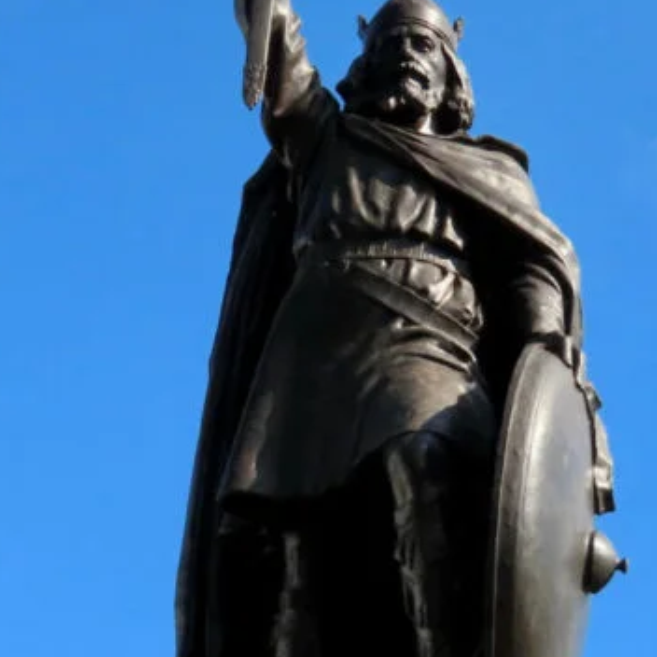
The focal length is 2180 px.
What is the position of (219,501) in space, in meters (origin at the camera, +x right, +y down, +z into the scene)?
(-0.30, 0.47, 5.99)

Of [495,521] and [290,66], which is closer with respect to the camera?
[495,521]

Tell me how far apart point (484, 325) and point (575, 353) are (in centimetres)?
30

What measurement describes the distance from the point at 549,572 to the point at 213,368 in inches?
54.7

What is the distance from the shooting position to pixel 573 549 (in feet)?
18.6

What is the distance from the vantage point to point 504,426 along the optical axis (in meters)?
5.58

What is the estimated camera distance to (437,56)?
683 cm

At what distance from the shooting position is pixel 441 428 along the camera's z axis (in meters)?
5.73

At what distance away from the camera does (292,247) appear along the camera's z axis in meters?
6.55

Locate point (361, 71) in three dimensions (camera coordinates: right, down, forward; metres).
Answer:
(0.10, -0.81, 6.84)

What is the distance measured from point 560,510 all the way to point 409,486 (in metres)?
0.39

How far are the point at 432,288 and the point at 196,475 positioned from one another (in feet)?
2.82

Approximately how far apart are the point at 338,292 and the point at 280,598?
87cm

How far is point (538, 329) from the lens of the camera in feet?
20.1

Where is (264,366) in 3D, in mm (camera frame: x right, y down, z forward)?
(-180, 107, 6125)

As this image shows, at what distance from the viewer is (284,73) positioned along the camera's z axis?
6599 mm

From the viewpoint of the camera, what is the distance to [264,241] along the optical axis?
21.6 feet

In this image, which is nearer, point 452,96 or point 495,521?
point 495,521

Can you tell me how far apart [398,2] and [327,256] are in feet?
3.63

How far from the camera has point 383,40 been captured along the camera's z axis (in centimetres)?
683
